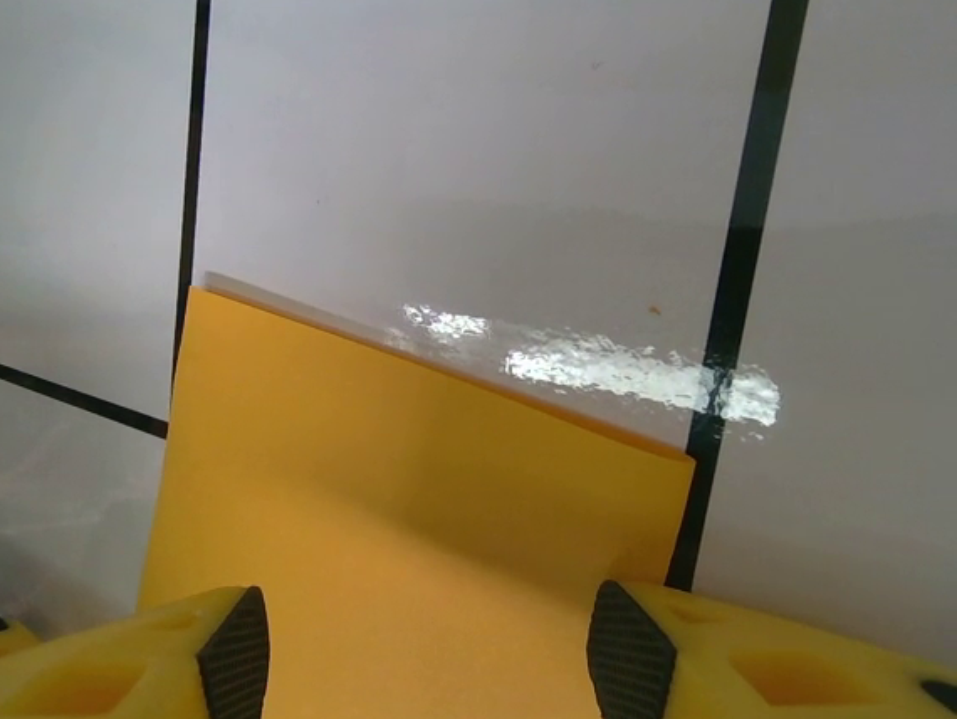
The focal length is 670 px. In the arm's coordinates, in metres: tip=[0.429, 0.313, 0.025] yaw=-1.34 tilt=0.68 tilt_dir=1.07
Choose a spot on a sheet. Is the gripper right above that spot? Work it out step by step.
Sheet: pixel (420, 518)
Where the gripper would land: (473, 591)
Gap right in the image: about -0.009 m
Gap up in the image: about 0.010 m
Image right, in the arm's axes = (cos(yaw), sin(yaw)) = (cos(-1.34), sin(-1.34)) = (0.229, -0.973)
Image up, in the arm's axes = (-sin(yaw), cos(yaw)) = (0.973, 0.229)
Move = gap right * image right + gap up * image up = -0.009 * (0.229, -0.973) + 0.010 * (0.973, 0.229) = (0.008, 0.011) m
Goal = tip + move = (0.429, 0.313) + (0.008, 0.011) = (0.437, 0.324) m
Distance to move = sqrt(0.008^2 + 0.011^2) = 0.014 m
Lined up (within 0.02 m)? 0.014 < 0.02, so yes
